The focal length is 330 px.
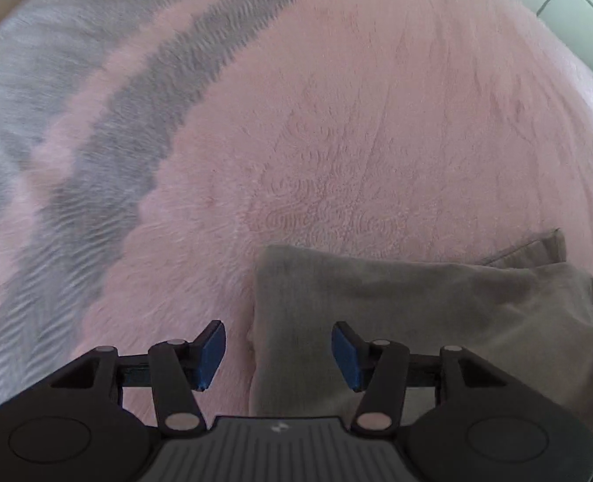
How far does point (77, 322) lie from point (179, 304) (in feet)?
0.24

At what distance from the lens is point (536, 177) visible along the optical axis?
339 mm

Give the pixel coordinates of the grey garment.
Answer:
(417, 316)

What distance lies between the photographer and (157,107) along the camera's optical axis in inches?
9.34

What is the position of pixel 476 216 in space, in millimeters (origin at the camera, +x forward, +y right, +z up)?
(285, 175, 25)

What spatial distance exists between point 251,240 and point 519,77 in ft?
1.81

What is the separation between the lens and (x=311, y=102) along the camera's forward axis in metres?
0.28

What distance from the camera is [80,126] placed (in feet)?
0.70

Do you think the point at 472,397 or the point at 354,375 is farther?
the point at 354,375

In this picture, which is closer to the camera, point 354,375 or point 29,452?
point 29,452

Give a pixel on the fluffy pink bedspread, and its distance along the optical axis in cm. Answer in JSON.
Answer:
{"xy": [373, 123], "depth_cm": 28.9}

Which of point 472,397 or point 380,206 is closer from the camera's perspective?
point 472,397

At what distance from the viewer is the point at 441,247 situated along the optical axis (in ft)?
0.86

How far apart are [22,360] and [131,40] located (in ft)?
0.99

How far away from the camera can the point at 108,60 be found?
0.24m

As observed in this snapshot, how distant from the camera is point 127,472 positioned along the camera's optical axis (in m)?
0.04

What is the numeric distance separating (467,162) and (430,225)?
0.334 feet

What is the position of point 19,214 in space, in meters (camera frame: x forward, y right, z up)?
(0.180, -0.205, 0.023)

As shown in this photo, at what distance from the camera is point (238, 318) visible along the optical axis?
0.21 meters
